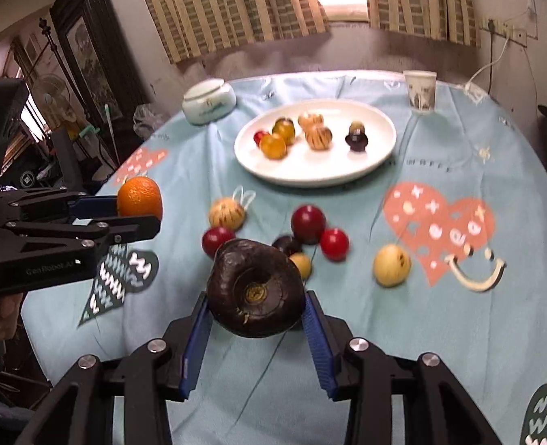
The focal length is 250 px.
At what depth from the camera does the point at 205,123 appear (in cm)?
55.9

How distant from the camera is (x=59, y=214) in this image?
0.140 m

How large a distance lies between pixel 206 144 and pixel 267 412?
0.453 m

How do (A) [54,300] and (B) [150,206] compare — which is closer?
(B) [150,206]

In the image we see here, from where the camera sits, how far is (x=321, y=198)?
1.013 feet

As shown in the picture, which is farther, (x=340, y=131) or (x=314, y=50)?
(x=314, y=50)

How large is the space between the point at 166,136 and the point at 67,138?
1.682 m

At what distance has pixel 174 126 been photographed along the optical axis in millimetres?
590

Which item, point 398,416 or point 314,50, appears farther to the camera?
point 314,50

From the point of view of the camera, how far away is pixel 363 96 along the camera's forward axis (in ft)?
1.578

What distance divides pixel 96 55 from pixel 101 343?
5.695ft

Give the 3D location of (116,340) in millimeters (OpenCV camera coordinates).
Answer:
(-186, 139, 228)

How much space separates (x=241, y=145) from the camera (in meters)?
0.389

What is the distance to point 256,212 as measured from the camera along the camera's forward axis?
315 mm

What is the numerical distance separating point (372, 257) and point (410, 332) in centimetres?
8.7

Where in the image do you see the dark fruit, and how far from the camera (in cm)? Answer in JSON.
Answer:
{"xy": [256, 289], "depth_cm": 10.6}

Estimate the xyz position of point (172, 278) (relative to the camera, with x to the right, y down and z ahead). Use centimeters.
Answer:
(-12.1, 6.7, 27.8)

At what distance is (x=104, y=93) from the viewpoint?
4.158 ft
